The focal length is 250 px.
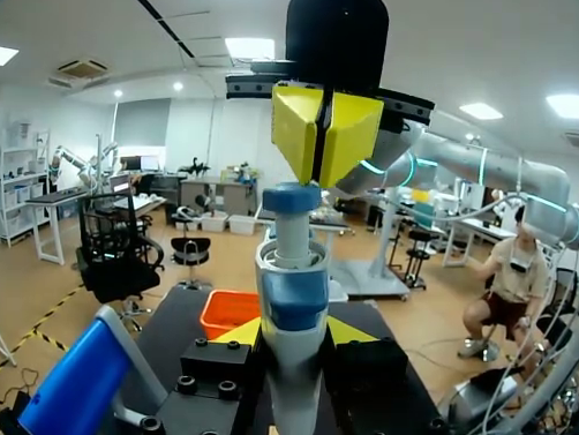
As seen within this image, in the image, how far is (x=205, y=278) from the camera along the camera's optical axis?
7.586 feet

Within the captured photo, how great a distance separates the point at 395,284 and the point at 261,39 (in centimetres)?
307.1

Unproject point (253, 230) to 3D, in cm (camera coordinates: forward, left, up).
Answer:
(378.1, 56.4, -19.7)

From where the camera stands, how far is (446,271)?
304.3cm

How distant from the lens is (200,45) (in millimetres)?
2400

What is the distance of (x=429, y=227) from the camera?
2.333m

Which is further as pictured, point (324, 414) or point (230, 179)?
point (230, 179)

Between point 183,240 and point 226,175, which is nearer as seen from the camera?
point 183,240

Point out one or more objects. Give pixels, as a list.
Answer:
- pipette [290, 308]

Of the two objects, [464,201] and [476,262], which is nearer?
[476,262]

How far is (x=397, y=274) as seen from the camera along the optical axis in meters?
2.825

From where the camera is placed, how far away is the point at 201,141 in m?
5.019

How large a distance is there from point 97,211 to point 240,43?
2.352m

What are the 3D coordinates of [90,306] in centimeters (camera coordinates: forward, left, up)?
(144.1, 167.0, -72.1)

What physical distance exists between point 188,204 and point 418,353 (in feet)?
12.310

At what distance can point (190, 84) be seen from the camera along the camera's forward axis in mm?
3830

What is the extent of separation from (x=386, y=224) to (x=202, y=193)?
281.7 centimetres

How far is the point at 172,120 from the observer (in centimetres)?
483.4
